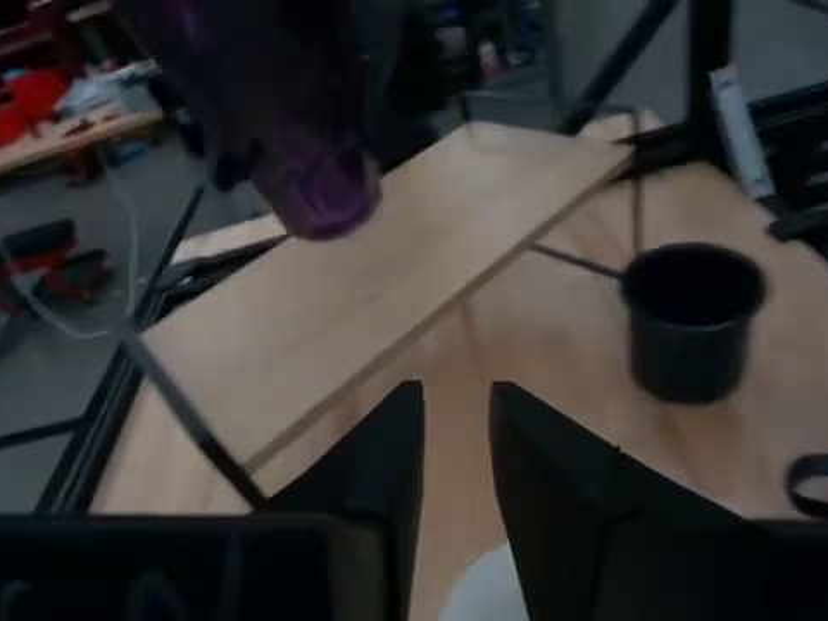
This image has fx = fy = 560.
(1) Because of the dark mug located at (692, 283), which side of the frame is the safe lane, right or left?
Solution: left
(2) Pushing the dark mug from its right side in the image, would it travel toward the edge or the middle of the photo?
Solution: the middle
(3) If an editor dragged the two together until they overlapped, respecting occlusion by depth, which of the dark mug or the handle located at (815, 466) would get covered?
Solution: the dark mug
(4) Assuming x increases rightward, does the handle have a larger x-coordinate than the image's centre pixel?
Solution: yes
